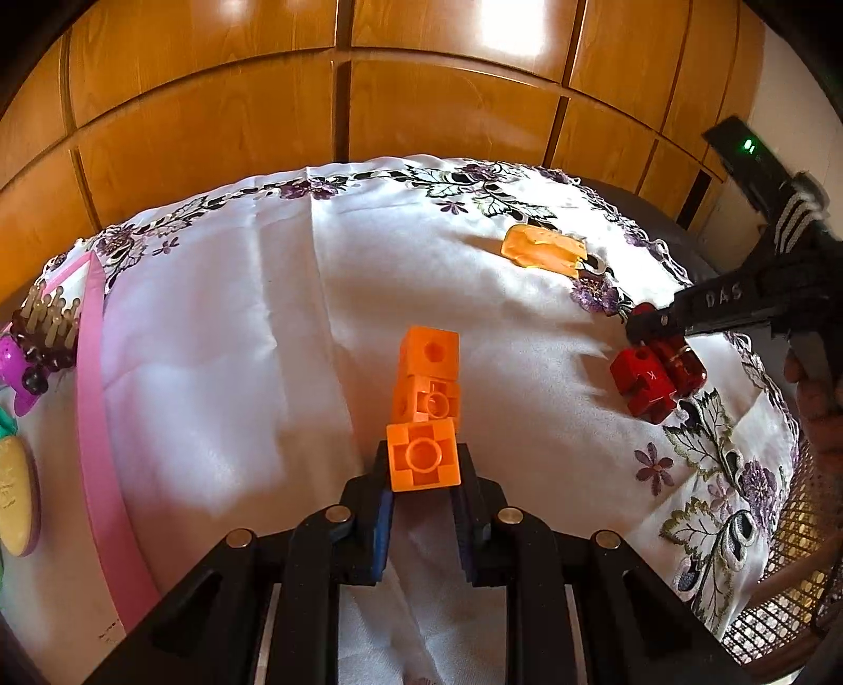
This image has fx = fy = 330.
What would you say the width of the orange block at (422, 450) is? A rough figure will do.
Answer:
About 2 cm.
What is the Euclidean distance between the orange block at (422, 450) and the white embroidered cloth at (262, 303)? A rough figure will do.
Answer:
About 13 cm.
